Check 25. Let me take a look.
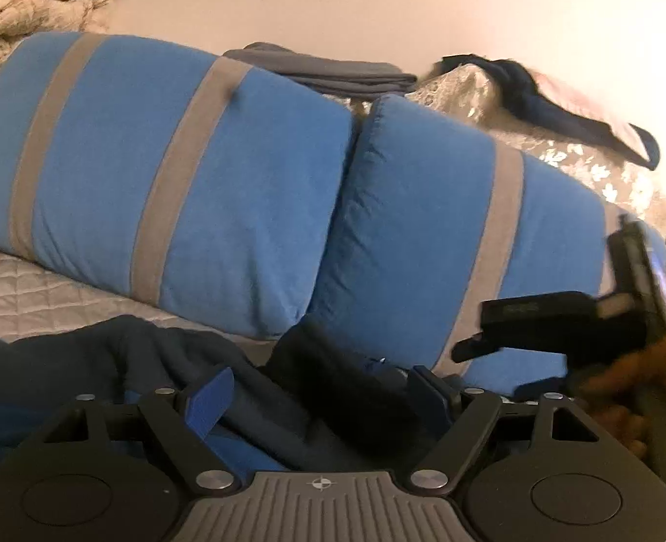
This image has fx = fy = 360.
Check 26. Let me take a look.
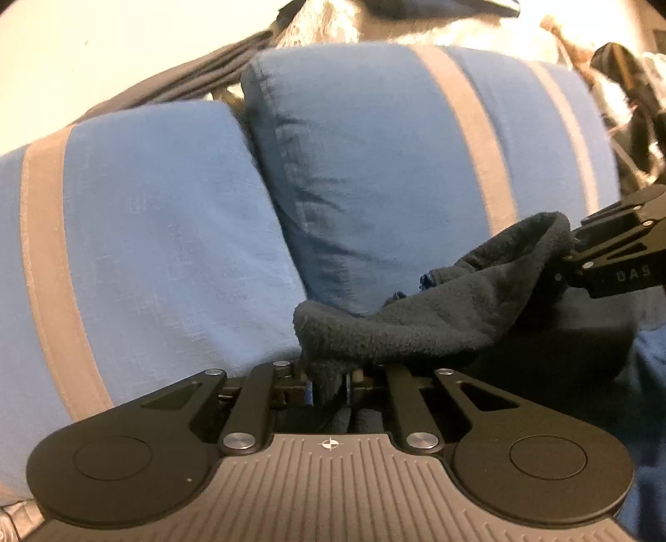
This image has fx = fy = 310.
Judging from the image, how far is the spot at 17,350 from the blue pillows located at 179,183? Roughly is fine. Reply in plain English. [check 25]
Roughly 255 millimeters in a straight line.
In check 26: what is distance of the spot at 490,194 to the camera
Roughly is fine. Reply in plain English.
Approximately 259 millimeters.
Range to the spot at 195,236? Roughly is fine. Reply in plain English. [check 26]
Approximately 209 millimeters.
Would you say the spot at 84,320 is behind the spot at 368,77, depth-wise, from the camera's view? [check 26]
no
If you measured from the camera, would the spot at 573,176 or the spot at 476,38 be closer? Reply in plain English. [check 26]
That would be the spot at 573,176.
